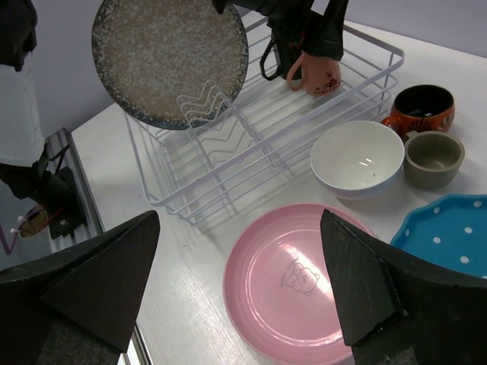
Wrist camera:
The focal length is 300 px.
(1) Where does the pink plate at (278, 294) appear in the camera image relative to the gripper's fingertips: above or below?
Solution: The pink plate at (278, 294) appears below the gripper's fingertips in the camera image.
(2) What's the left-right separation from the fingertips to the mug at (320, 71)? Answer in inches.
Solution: My estimate is 4.8 in to the right.
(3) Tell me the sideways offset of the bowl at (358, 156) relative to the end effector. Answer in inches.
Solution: Estimate: 6.3 in to the right.
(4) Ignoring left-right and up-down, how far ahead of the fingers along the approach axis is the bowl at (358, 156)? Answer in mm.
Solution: About 222 mm, forward only.
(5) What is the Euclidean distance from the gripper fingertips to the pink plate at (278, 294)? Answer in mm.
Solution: My estimate: 259 mm.
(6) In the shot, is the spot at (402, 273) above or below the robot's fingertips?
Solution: In the shot, the spot at (402, 273) is below the robot's fingertips.
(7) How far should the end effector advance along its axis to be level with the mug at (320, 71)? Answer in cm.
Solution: I'd say 38.7 cm.
